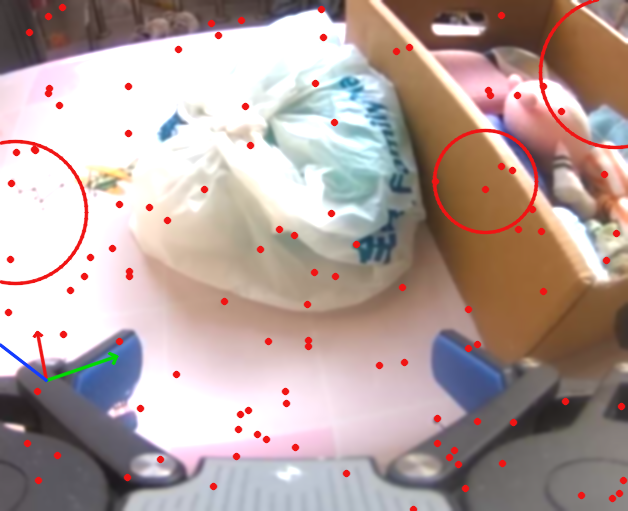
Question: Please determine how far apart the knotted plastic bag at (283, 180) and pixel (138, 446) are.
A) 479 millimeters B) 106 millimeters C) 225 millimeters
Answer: C)

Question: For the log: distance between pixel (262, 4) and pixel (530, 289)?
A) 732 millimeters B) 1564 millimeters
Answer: B)

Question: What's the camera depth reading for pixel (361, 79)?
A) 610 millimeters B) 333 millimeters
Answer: B)

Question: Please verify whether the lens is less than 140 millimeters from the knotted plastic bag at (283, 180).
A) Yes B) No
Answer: B)

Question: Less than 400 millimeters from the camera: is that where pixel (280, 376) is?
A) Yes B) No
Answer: A)

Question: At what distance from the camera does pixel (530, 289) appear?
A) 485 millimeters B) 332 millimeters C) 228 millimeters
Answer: C)

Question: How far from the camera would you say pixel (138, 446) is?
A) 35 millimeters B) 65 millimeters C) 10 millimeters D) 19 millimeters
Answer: B)

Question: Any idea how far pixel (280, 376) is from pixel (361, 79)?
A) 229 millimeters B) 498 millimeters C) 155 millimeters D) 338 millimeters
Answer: A)

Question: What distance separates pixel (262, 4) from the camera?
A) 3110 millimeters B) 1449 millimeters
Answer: B)

